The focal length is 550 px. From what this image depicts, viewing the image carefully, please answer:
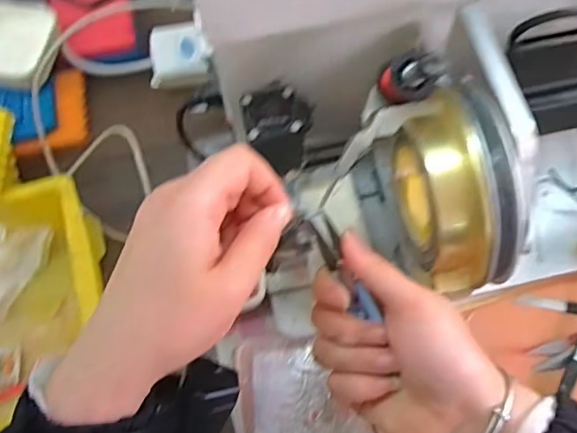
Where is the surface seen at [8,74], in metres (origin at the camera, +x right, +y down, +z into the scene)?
(-0.259, -0.132, 0.533)

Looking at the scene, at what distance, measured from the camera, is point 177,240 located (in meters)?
0.253

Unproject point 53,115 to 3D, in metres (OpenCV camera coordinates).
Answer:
(-0.219, -0.094, 0.533)

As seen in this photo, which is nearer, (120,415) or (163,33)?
(120,415)

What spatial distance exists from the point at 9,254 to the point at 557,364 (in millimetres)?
442

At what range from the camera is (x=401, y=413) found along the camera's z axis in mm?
299

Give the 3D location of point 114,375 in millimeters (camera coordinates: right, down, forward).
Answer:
(-81, 75, 263)

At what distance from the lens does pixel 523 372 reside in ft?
1.335

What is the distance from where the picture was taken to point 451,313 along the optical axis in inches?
11.42

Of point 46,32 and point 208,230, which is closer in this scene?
point 208,230

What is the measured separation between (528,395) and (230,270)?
0.564 ft

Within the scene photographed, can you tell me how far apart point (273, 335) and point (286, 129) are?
16.4 cm

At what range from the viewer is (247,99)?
0.415 m

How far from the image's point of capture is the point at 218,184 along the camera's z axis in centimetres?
27.3

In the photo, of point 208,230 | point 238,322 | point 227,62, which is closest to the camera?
point 208,230

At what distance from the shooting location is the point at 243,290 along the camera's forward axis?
0.889ft

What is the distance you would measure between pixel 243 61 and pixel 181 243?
195mm

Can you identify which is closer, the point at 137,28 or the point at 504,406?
the point at 504,406

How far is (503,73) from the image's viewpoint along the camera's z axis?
11.27 inches

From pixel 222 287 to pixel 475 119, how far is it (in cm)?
15.1

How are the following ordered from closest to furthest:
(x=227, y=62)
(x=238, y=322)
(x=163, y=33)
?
(x=227, y=62) → (x=238, y=322) → (x=163, y=33)

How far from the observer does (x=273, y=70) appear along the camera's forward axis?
0.416 meters

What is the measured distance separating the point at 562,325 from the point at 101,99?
48.6cm
